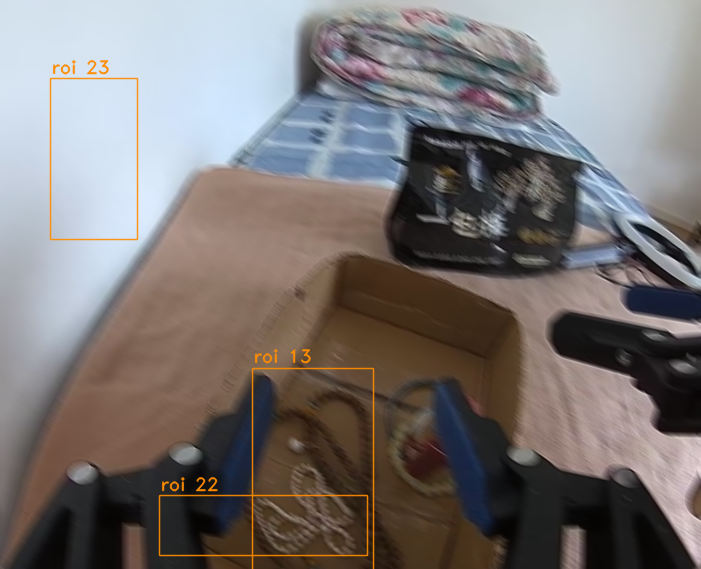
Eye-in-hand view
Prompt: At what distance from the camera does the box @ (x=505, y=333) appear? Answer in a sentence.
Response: Relative to the camera, the box @ (x=505, y=333) sits at a depth of 29.1 centimetres.

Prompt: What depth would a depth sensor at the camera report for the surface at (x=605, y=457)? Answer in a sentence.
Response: In this image, the depth of the surface at (x=605, y=457) is roughly 24.3 centimetres.

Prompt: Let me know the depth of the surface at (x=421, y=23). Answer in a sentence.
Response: Along the camera's viewing axis, the surface at (x=421, y=23) is 82.0 centimetres out.

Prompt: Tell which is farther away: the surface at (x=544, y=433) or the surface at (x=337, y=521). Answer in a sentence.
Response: Seen from the camera, of the surface at (x=544, y=433) and the surface at (x=337, y=521) the further one is the surface at (x=544, y=433).

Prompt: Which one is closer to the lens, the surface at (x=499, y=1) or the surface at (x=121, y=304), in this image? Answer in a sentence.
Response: Between the surface at (x=499, y=1) and the surface at (x=121, y=304), the lens is nearest to the surface at (x=121, y=304).

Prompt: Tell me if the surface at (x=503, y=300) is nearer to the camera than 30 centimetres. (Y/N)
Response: N

